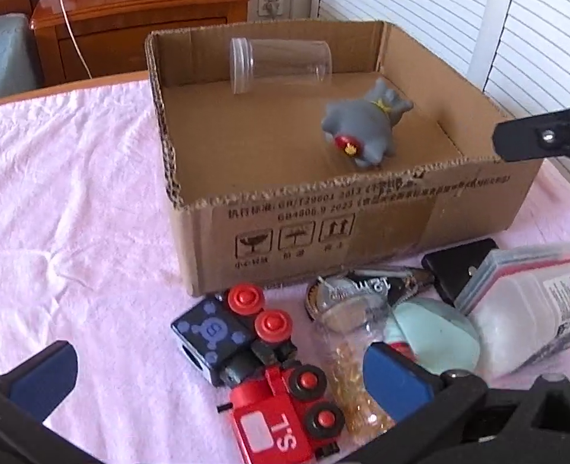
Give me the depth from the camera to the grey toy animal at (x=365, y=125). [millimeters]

304 millimeters

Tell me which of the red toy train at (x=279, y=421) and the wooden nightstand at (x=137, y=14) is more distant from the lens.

the wooden nightstand

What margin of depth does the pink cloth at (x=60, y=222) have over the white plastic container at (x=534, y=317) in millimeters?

92 millimeters

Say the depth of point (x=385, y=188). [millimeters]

237 millimeters

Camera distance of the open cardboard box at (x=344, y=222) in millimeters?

247 millimeters

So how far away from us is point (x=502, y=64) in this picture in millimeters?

645 millimeters

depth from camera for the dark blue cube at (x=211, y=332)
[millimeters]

216 millimeters

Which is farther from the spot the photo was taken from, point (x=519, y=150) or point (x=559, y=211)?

point (x=559, y=211)

